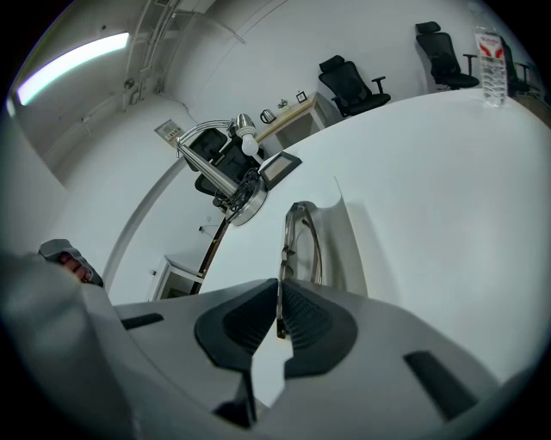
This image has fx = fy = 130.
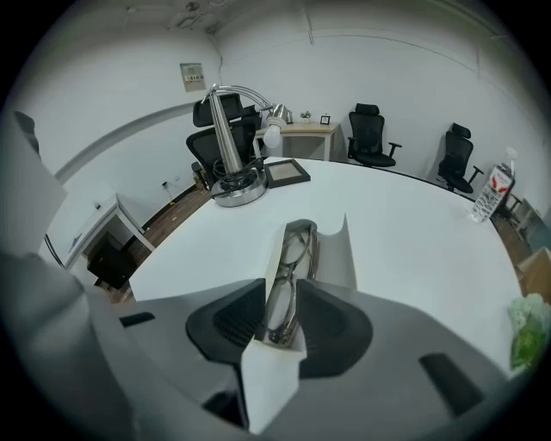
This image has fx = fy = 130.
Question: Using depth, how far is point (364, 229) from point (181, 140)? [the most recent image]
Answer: 2.597 m.

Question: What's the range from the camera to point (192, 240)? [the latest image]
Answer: 0.227 m.

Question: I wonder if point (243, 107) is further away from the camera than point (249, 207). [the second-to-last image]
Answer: Yes.

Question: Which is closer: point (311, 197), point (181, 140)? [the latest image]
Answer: Point (311, 197).

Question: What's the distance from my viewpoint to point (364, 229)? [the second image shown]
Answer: 0.196 m.

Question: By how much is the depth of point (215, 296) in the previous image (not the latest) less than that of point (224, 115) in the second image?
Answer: 0.148 m.

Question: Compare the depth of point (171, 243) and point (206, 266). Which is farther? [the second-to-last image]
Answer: Point (206, 266).

